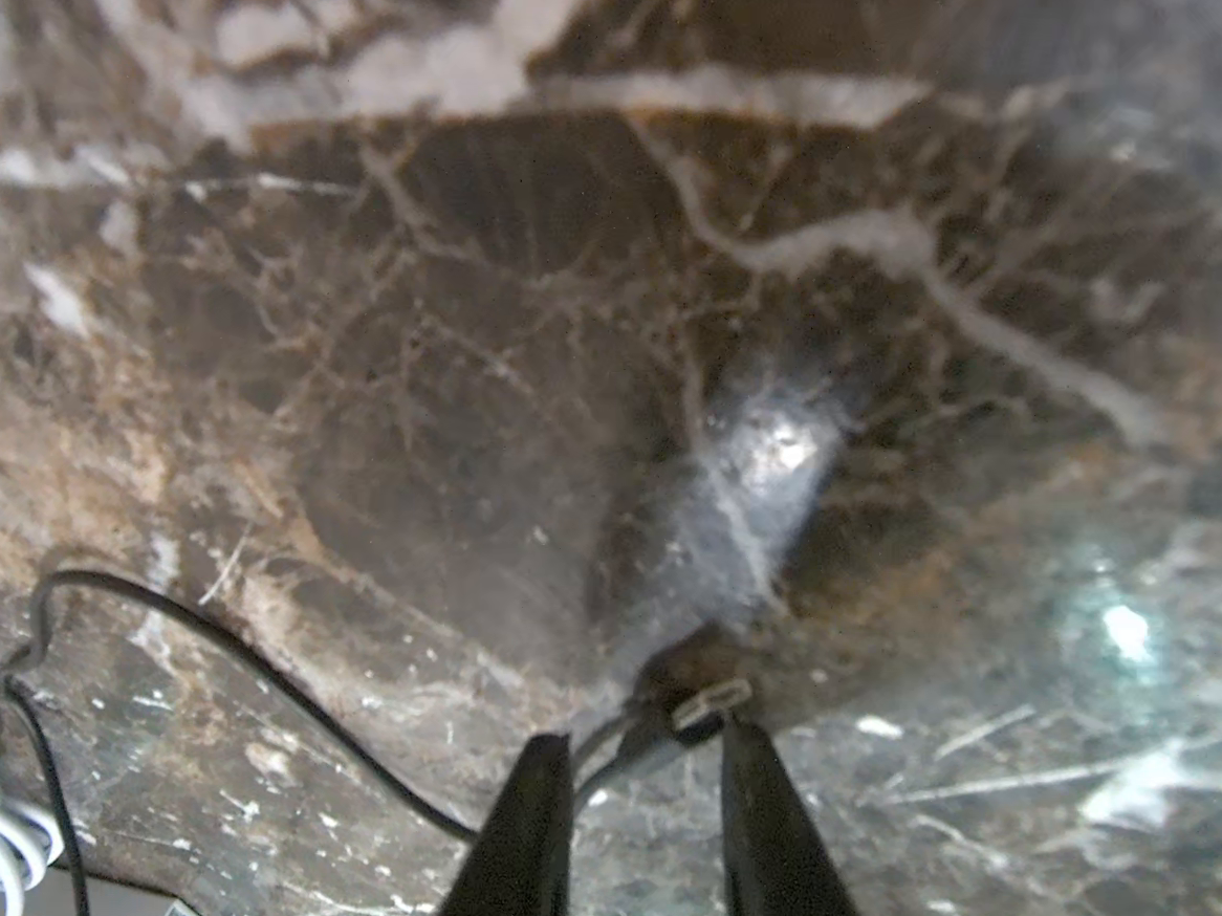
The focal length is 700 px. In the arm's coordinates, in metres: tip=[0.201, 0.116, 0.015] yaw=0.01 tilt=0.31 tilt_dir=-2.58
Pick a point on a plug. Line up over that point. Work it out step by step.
Plug: at (712, 699)
Going straight down, the gripper lands at: (660, 726)
Gap right in the picture ≈ 0.007 m
Gap up in the picture ≈ 0.007 m
Picture right, in the arm's axes = (cos(yaw), sin(yaw)) = (cos(0.01), sin(0.01)) = (1.000, 0.010)
Picture up, in the arm's axes = (-sin(yaw), cos(yaw)) = (-0.010, 1.000)
Move = gap right × picture right + gap up × picture up = 0.007 × (1.000, 0.010) + 0.007 × (-0.010, 1.000) = (0.007, 0.007) m
Goal = tip + move = (0.201, 0.116) + (0.007, 0.007) = (0.208, 0.123) m
Length of the move = √(0.007² + 0.007²) = 0.010 m
Lined up before the move (within 0.02 m)? 0.010 < 0.02, so yes
